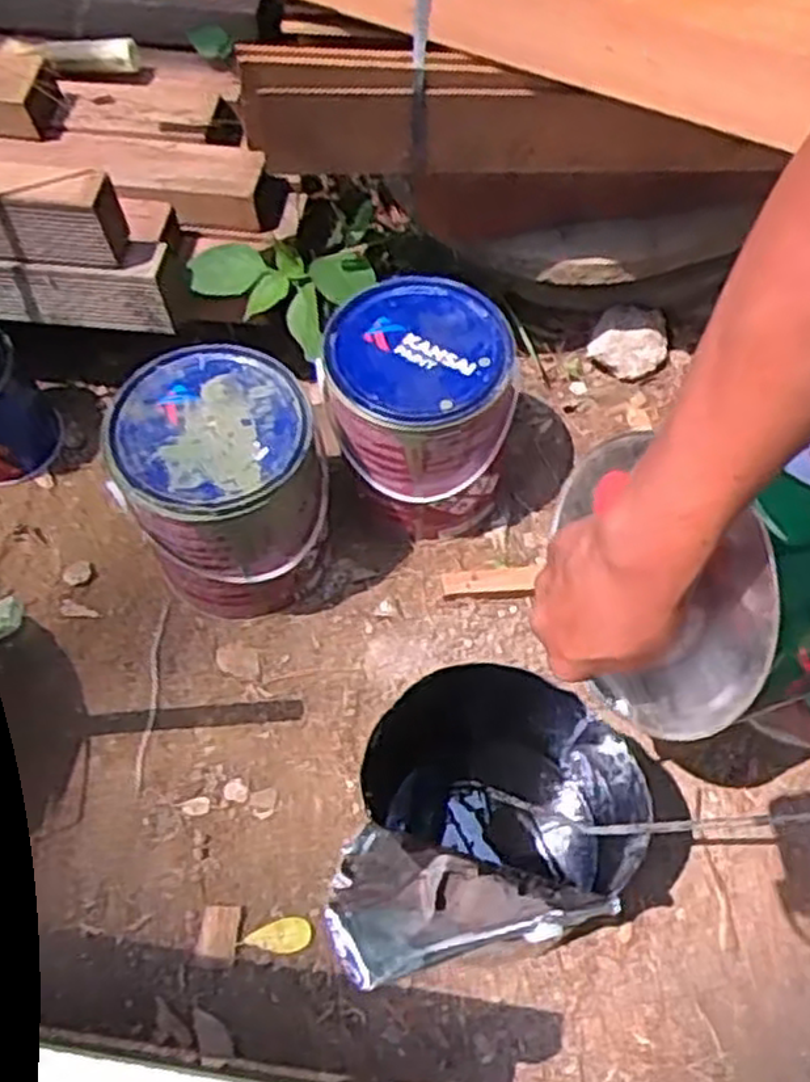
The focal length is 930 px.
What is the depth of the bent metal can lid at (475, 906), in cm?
55.7
